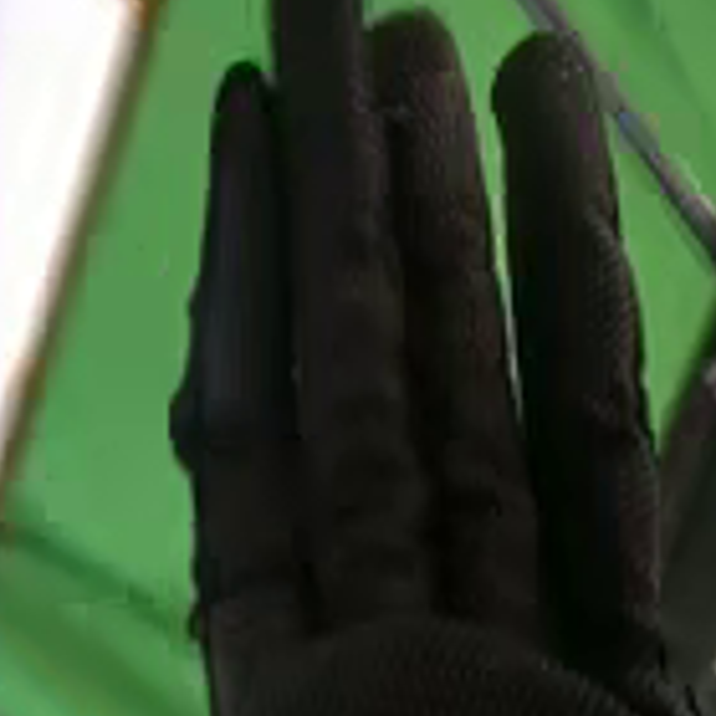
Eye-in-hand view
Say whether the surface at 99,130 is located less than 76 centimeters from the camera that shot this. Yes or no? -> Yes
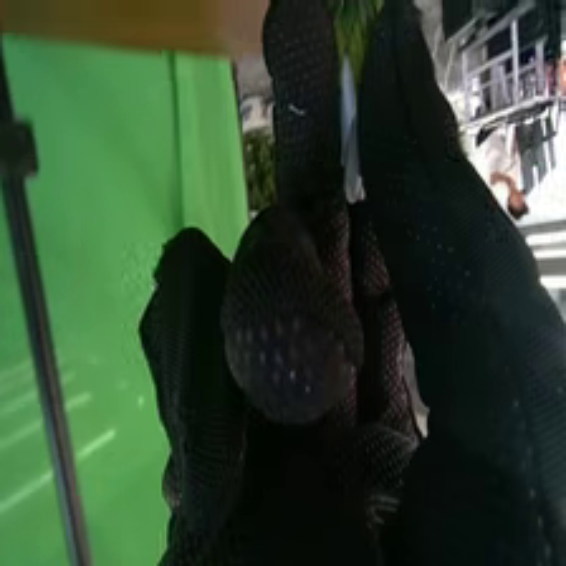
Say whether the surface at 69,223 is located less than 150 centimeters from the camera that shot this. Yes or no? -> Yes
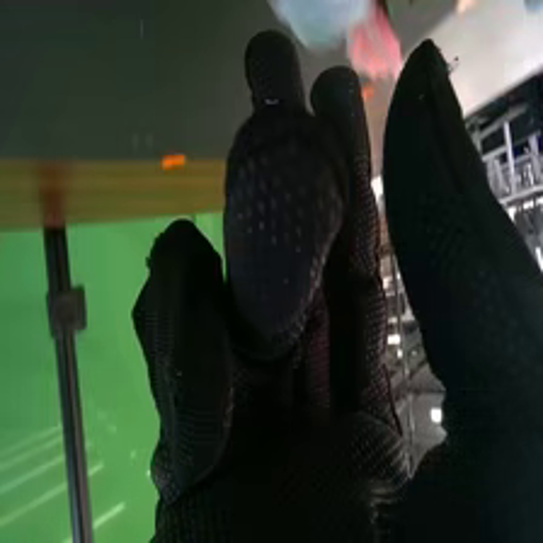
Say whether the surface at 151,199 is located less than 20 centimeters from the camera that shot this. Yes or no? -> No
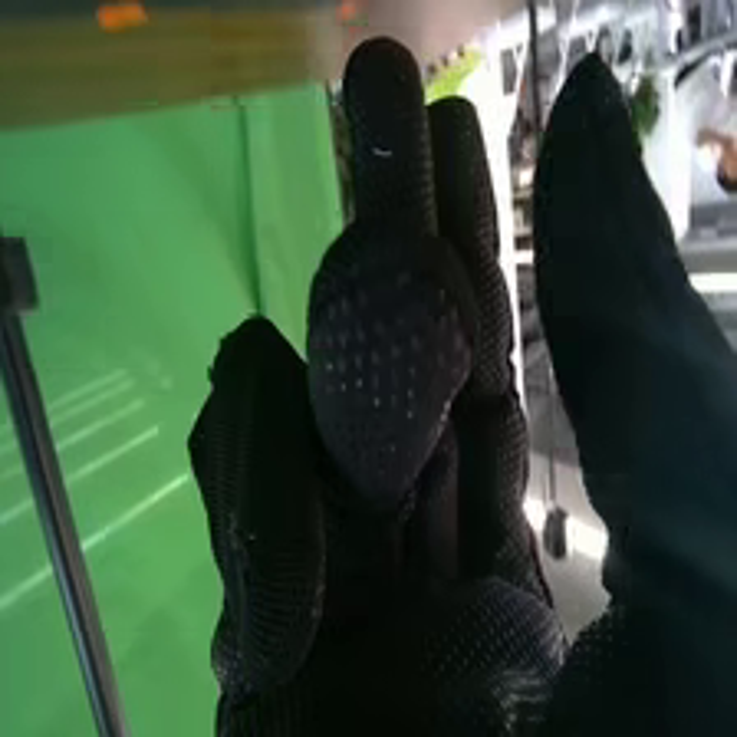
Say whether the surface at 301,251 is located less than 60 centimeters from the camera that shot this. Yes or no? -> No
